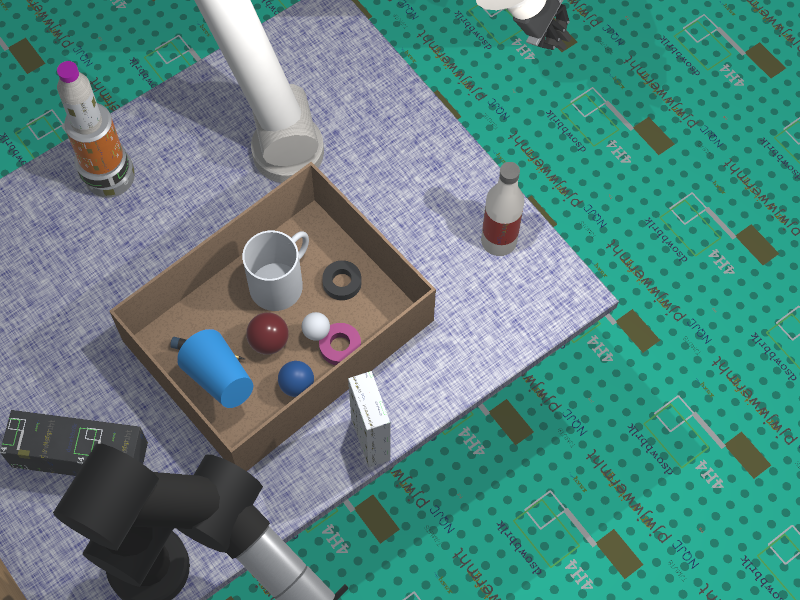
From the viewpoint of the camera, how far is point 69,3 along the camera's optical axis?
133.24 inches

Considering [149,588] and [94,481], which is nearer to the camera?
[94,481]

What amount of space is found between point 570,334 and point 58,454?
81.9 cm

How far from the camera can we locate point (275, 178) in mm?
2349

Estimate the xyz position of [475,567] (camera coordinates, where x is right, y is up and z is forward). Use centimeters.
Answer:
(15.2, -53.9, 281.7)

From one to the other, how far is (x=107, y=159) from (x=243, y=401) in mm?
461

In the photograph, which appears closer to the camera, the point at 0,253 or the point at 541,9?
the point at 541,9

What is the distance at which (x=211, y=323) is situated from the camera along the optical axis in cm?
225.1

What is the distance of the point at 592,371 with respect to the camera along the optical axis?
299.5 cm

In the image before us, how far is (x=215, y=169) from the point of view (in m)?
2.373

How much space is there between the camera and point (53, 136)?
3.229 meters

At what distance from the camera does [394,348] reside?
2.221 metres

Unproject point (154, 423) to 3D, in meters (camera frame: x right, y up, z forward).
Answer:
(-0.383, -0.193, 2.183)

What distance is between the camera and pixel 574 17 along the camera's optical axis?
11.077 feet

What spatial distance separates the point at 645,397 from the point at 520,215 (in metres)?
0.900

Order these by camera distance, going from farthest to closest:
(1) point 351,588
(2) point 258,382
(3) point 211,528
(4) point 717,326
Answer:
(4) point 717,326 > (1) point 351,588 > (2) point 258,382 > (3) point 211,528

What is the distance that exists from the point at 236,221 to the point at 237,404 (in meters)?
0.292

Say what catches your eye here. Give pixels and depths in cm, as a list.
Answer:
- ball (295, 378): 215.4 cm
